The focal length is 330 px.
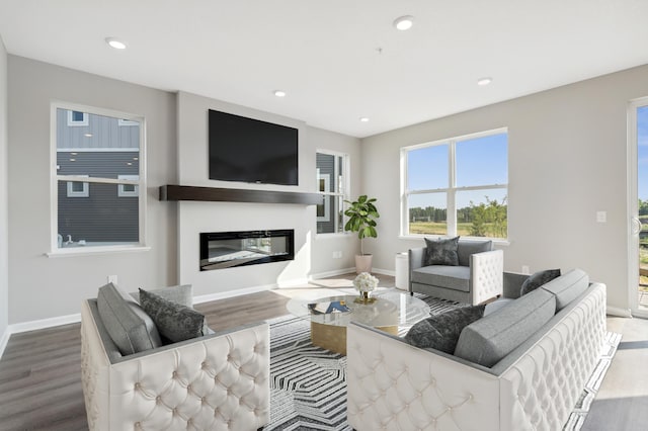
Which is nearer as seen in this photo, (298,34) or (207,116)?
(298,34)

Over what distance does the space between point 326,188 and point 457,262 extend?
111 inches

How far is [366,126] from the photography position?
5.98 m

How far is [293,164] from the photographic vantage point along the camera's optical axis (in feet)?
17.9

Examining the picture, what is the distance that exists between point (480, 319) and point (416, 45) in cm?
260

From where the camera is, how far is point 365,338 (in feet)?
5.20

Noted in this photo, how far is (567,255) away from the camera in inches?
162

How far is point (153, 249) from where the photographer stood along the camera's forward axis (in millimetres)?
4176

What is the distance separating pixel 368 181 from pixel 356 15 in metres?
4.24

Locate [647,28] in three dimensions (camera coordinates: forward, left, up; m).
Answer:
(2.85, -2.79, 1.61)

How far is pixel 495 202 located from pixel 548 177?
2.56 ft

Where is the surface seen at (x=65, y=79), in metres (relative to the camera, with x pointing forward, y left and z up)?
(3.59, 2.82, 1.48)

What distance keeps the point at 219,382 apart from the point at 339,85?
3561 mm

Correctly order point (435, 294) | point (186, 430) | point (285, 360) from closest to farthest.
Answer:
point (186, 430) < point (285, 360) < point (435, 294)

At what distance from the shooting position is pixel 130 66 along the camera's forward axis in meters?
3.54

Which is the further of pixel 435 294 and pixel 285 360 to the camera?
pixel 435 294

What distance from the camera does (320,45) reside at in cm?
309

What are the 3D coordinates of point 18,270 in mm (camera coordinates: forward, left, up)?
(3336, 3087, -558)

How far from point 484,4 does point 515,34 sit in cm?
64

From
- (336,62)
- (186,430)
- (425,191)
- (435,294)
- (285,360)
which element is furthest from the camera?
(425,191)

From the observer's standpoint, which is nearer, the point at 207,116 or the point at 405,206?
the point at 207,116

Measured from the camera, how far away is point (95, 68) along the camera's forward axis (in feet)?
11.8

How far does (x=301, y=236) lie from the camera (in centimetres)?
559
